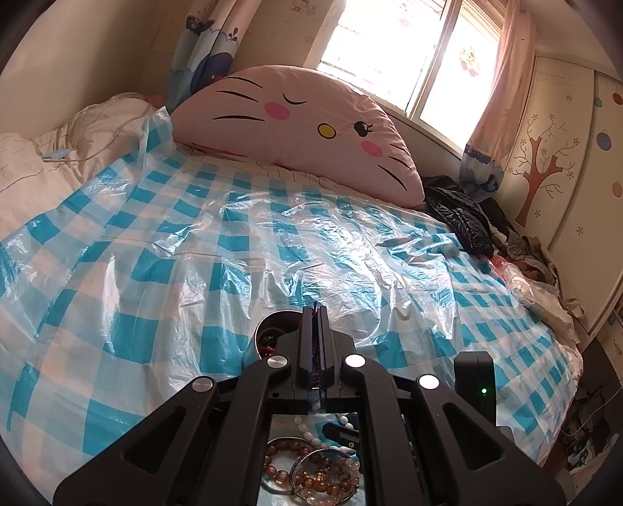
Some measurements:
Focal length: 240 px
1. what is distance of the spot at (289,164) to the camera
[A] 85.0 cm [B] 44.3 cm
A
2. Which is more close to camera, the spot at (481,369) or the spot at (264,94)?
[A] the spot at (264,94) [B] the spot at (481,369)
B
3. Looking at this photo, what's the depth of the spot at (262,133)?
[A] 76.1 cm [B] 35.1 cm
A
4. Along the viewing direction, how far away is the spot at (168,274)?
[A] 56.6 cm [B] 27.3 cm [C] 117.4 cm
B
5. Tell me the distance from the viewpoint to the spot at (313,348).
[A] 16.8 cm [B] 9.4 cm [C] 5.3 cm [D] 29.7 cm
B
